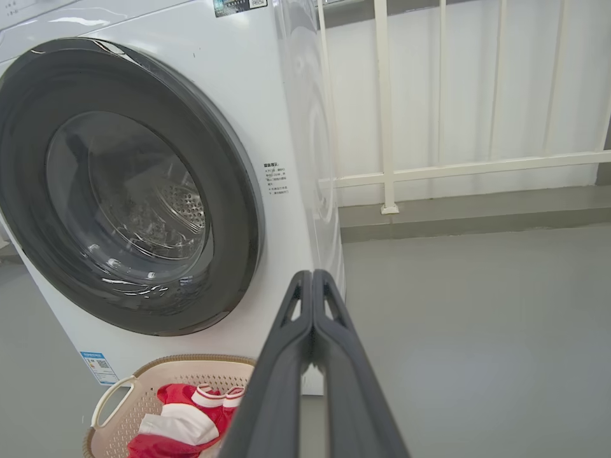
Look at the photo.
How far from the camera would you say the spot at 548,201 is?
About 126.8 cm from the camera.
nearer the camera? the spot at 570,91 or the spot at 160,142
Pretty sure it's the spot at 160,142.
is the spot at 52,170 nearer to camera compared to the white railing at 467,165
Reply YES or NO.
YES
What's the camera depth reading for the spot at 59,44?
About 40.3 cm from the camera.
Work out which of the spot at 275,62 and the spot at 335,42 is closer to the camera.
The spot at 275,62 is closer.
